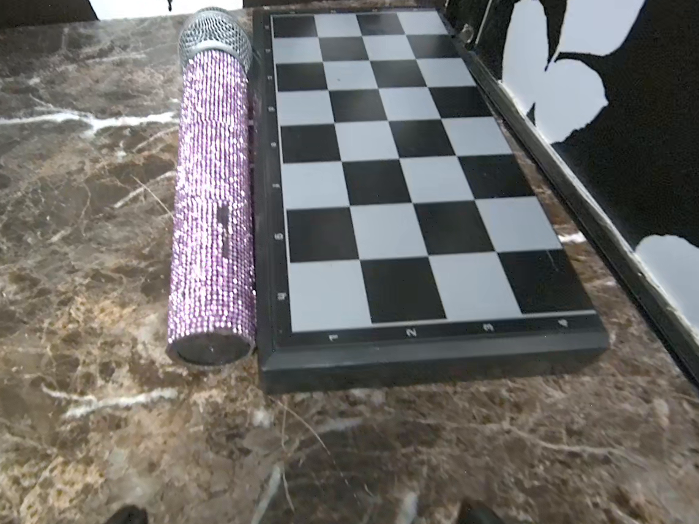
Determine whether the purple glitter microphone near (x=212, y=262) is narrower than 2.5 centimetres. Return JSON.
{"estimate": false}
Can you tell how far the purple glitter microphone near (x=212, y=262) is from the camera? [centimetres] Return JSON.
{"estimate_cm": 17.6}
